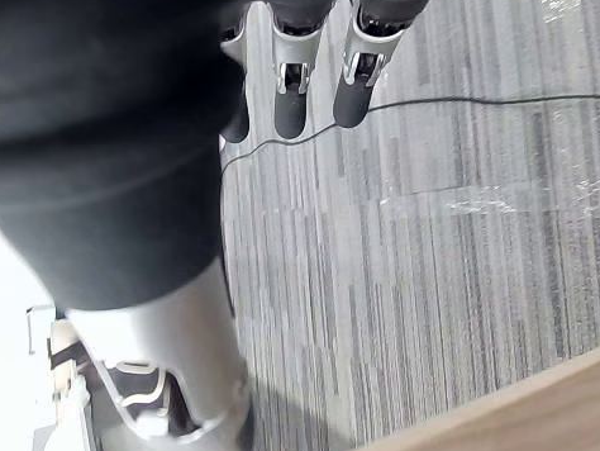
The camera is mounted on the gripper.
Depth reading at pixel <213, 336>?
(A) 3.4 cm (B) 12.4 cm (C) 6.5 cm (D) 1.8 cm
C

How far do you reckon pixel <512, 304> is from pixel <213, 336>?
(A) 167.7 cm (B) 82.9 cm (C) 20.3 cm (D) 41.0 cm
B

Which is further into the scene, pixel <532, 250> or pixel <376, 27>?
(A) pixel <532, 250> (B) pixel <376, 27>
A

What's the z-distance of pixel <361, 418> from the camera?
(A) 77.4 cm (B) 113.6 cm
B

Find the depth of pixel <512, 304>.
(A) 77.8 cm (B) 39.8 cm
A

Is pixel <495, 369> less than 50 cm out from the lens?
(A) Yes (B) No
B

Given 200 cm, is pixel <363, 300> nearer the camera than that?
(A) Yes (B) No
A

